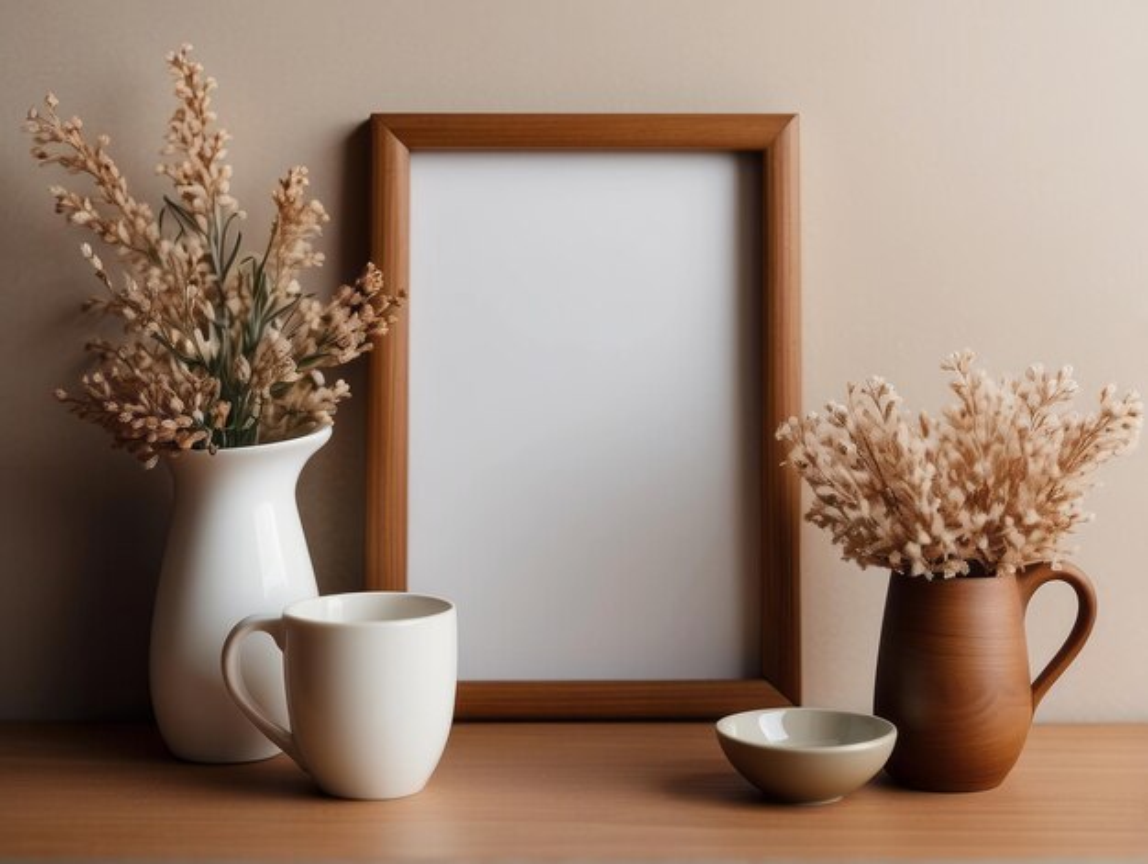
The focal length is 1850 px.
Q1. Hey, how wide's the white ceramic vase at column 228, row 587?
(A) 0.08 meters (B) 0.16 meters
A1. A

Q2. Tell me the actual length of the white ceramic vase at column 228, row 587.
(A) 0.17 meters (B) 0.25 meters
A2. A

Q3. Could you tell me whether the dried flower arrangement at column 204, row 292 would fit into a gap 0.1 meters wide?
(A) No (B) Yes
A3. A

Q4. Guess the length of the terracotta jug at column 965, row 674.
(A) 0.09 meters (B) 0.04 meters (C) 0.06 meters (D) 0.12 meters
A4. D

